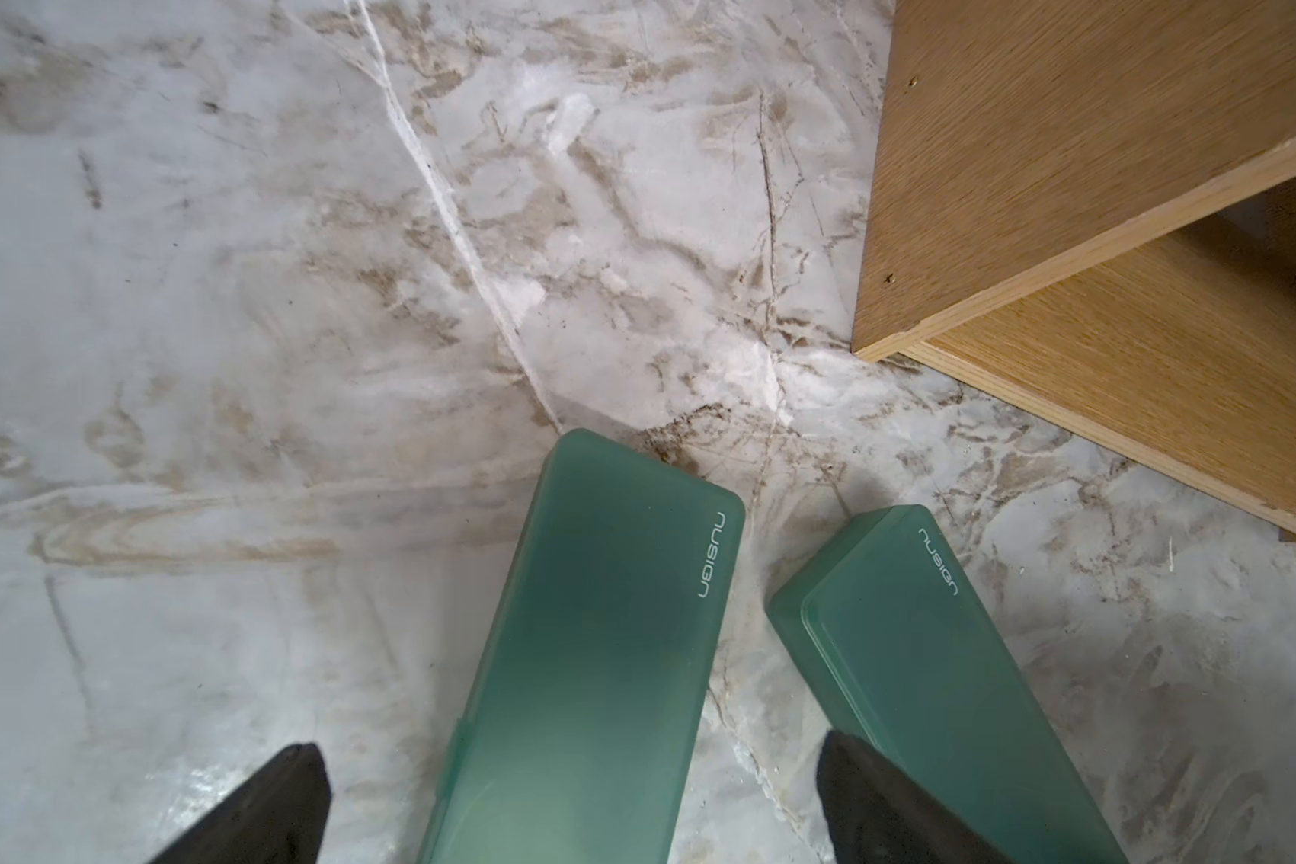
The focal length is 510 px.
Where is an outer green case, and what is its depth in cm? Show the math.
Location: (559, 792)
Edge pixels: (479, 667), (695, 731)
Apparent size = √((695 − 479)² + (731 − 667)²) = 225 px
Real size ≈ 6.7 cm
Distance from the camera = focal length × real size ÷ apparent size = 510 × 6.7 ÷ 225 = 15.2 cm
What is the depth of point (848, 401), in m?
0.223
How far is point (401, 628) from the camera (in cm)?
16.3
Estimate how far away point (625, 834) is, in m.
0.143
